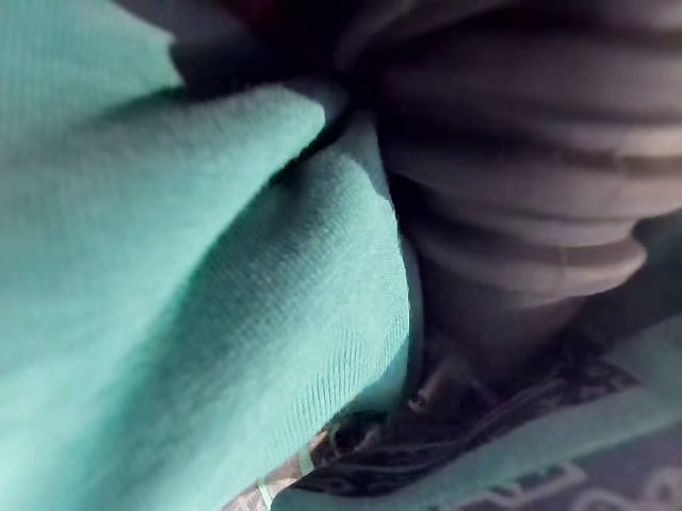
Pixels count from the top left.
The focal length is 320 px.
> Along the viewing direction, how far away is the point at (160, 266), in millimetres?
Estimated at 41 mm.
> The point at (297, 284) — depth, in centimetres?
Somewhere near 4.9 cm.
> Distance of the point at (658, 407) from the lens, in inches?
Approximately 2.3 in.
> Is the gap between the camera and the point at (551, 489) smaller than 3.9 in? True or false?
True
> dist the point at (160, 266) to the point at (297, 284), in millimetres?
Close to 18 mm.
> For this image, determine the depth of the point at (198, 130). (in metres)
Depth: 0.042 m.
